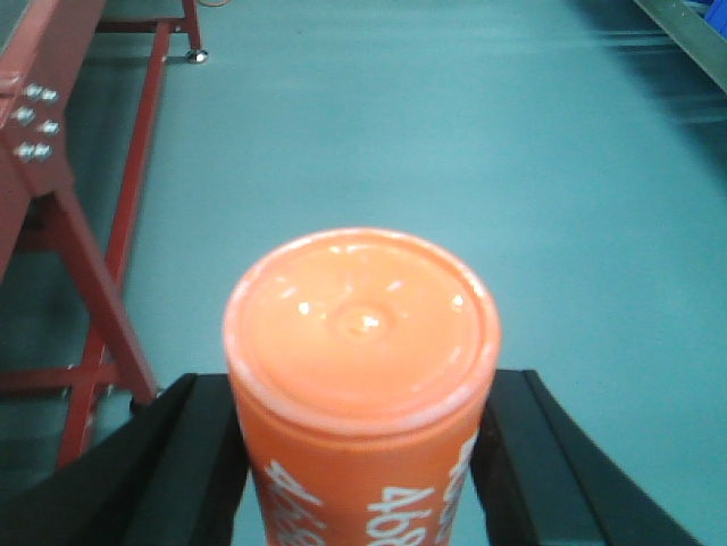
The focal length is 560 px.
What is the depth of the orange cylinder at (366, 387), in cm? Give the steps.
Real size: about 4.8 cm
Opposite edges: (231, 387), (491, 387)
Size in the image = 491 - 231 = 260 px
Depth = focal length * real size / size in the image = 560 * 4.8 / 260 = 10.3 cm
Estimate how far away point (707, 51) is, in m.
1.691
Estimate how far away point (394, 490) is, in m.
0.103
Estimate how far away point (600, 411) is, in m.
1.255
